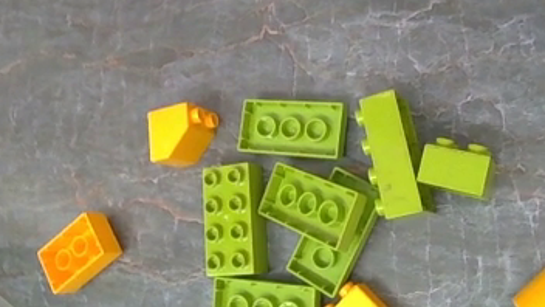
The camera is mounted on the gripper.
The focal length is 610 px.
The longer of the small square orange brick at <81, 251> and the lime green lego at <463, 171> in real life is the small square orange brick.
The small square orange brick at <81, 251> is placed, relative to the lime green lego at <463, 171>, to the left in this shot.
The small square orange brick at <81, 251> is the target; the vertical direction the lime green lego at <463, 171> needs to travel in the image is down.
